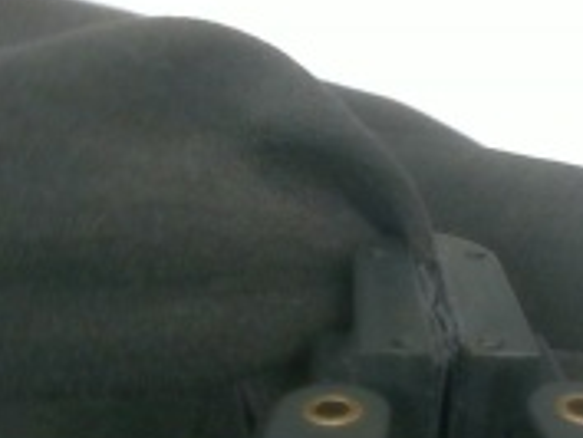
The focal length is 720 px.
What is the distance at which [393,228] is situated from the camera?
5.17 inches

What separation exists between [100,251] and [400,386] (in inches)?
3.11

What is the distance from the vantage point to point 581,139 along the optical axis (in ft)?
0.99

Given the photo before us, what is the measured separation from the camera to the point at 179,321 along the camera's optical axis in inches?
5.61

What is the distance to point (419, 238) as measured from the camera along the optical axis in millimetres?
121

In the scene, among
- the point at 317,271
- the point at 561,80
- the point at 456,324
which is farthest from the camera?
the point at 561,80

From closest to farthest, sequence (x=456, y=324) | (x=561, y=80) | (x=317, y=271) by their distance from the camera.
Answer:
(x=456, y=324) < (x=317, y=271) < (x=561, y=80)

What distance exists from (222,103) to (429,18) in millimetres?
232

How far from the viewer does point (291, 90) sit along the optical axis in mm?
158

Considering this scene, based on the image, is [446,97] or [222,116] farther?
[446,97]

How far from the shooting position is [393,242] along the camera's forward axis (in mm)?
129

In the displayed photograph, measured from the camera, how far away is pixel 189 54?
0.16 m

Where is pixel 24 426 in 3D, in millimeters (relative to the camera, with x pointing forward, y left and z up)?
(150, 54, -43)

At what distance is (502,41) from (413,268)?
10.25 inches

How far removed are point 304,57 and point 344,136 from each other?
0.22 meters

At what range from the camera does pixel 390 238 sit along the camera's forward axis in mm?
132

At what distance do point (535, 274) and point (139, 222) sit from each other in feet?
0.30

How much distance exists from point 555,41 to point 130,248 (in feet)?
0.87

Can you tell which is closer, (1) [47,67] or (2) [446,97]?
(1) [47,67]

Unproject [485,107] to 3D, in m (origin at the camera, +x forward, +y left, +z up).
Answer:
(0.320, -0.089, 0.051)

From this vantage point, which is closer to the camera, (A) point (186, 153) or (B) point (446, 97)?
(A) point (186, 153)

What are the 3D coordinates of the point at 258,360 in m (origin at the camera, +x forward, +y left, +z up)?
(0.137, 0.006, -0.027)

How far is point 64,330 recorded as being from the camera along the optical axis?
143 millimetres
